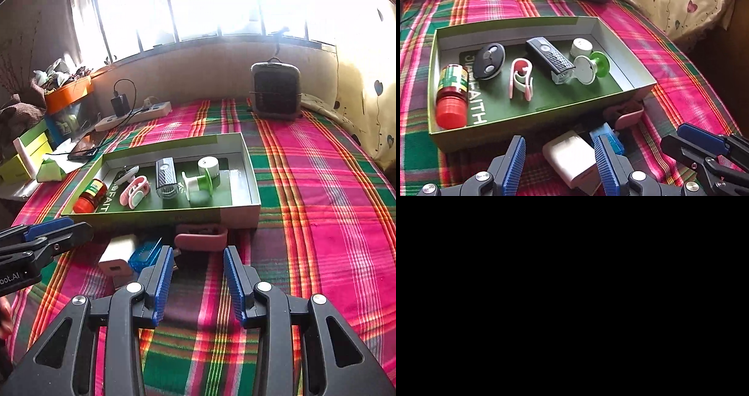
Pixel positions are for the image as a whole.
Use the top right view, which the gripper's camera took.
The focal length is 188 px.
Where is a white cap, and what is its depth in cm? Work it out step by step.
Position in the image: (581, 46)
Endpoints: (570, 47), (592, 47)
Size in the image = 592 − 570 = 22 px
Physical size ≈ 2.9 cm
Distance = focal length × physical size / size in the image = 188 × 2.9 / 22 = 24.8 cm
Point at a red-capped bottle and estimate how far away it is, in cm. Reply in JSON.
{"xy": [451, 98], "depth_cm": 13.5}
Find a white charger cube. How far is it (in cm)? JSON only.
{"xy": [571, 162], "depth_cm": 13.1}
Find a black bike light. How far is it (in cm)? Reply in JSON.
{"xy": [550, 59], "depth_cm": 20.3}
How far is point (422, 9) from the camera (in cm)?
26.8
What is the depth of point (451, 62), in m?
0.197
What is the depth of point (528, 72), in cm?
18.9
